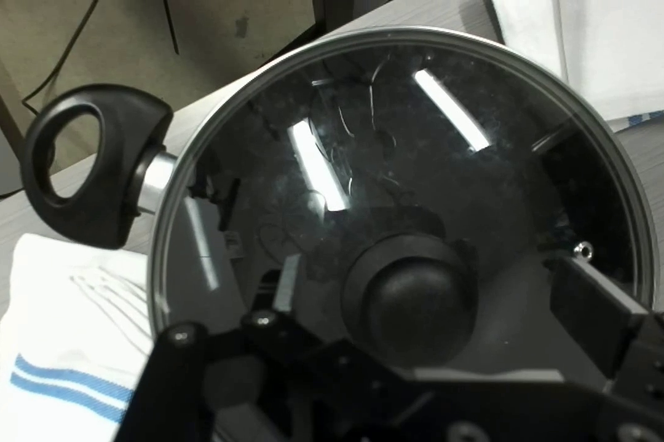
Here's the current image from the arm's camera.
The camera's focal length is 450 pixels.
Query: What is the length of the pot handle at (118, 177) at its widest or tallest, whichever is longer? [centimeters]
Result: Estimated 7.8 centimeters.
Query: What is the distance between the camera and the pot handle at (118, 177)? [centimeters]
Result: About 22.2 centimeters from the camera.
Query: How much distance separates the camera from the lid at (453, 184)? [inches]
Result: Somewhere near 8.3 inches.
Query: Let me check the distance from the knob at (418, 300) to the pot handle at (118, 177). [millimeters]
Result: Somewhere around 157 millimeters.
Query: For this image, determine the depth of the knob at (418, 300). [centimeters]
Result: It's about 17.0 centimeters away.
